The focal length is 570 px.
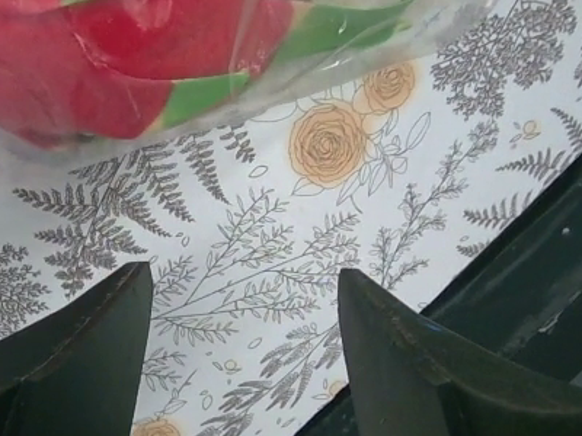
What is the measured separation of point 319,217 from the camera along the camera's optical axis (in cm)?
28.1

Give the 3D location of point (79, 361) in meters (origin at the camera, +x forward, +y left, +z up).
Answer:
(0.087, 0.033, -0.022)

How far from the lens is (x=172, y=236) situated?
0.257 meters

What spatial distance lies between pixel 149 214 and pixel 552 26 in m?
0.222

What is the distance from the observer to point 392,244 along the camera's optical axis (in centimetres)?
30.2

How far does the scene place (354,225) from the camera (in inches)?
11.41

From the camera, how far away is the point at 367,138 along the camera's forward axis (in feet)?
0.910

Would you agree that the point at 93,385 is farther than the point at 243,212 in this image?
No

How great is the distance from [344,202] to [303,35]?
111 millimetres

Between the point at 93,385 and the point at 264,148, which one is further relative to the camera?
the point at 264,148

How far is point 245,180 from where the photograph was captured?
0.261 metres

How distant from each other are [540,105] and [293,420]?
0.215 meters

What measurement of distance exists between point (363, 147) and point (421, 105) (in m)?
0.036

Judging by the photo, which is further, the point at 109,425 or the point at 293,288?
the point at 293,288

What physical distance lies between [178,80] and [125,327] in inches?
2.72

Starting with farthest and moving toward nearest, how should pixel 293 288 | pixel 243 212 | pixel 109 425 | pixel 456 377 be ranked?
pixel 293 288, pixel 243 212, pixel 109 425, pixel 456 377

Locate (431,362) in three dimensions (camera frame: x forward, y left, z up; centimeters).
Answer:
(8.6, -2.0, -2.1)

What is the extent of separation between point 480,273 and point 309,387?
11.6 centimetres

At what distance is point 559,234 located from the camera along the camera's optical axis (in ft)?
1.132

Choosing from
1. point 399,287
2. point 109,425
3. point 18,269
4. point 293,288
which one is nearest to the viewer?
point 109,425

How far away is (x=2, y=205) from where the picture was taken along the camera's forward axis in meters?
0.226

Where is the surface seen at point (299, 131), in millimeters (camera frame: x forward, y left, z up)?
(263, -3, 40)

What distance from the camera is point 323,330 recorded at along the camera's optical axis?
304 mm
